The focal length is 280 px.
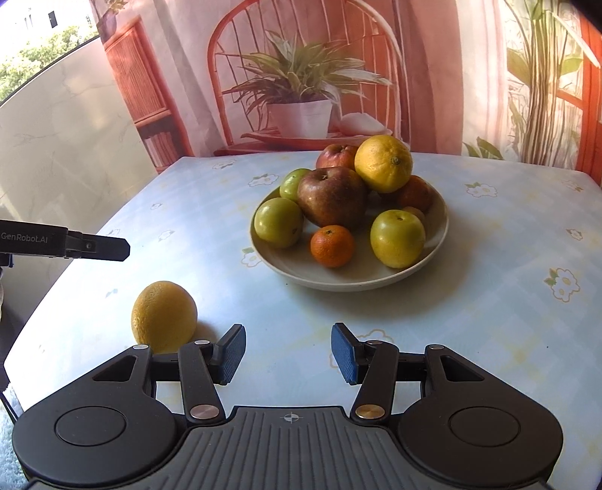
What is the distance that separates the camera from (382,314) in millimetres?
206

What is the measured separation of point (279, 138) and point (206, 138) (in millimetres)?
205

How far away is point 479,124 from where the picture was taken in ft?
1.320

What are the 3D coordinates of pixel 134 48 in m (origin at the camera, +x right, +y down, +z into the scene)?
(-0.390, -0.544, 0.472)

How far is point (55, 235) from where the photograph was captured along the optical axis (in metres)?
0.131

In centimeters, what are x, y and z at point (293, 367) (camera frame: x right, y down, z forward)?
(0.3, 7.4, 19.2)

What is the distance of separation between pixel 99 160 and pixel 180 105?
477mm

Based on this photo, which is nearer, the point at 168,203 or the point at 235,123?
the point at 168,203

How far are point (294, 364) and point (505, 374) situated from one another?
15.5 cm

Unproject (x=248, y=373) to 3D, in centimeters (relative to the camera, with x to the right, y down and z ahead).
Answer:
(-3.0, 8.1, 19.5)

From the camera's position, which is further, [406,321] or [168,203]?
[168,203]

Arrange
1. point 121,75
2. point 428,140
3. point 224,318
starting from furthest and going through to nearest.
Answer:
point 121,75
point 428,140
point 224,318

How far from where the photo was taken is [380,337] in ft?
0.632

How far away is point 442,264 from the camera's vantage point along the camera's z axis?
22.4 centimetres

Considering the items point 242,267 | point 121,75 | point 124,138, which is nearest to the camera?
point 242,267

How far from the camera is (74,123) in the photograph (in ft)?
2.220

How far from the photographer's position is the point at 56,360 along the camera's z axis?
0.237 meters

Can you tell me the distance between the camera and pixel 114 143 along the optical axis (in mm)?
811

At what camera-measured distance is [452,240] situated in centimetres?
24.1

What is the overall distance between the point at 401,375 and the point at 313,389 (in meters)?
0.104

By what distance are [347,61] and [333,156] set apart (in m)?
0.287

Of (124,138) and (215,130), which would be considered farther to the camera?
(124,138)

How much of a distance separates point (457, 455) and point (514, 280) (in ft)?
0.736
